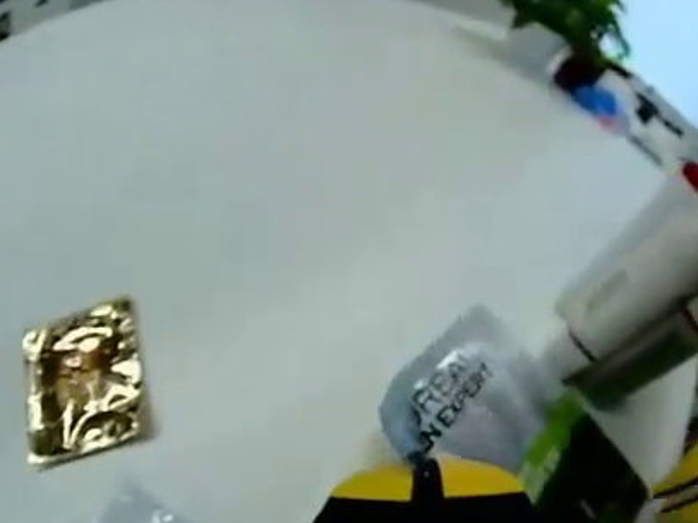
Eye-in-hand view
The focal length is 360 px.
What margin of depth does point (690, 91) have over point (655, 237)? 1.054 m
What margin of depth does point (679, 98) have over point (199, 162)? 1.019 m
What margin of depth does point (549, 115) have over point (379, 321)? 0.331 m
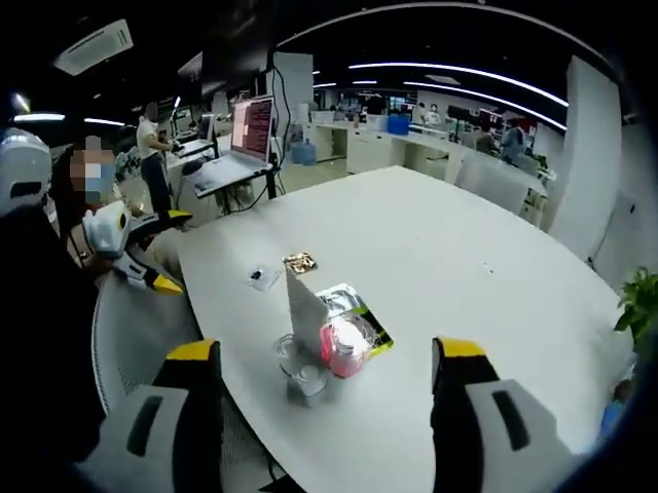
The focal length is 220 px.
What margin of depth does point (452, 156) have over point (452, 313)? 1.549 m
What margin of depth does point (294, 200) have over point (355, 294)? 0.340 m
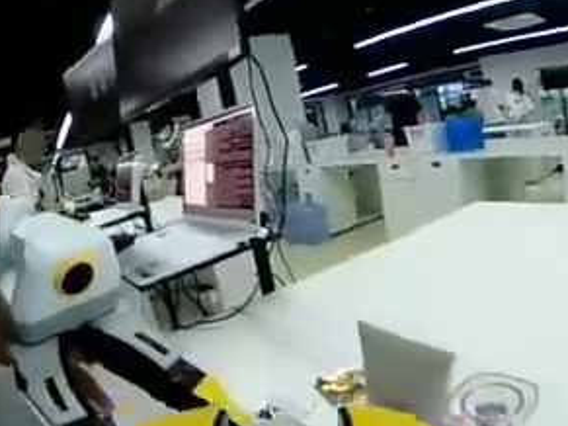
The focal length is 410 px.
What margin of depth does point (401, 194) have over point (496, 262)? 2.415 m
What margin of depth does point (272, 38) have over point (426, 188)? 1.910 m
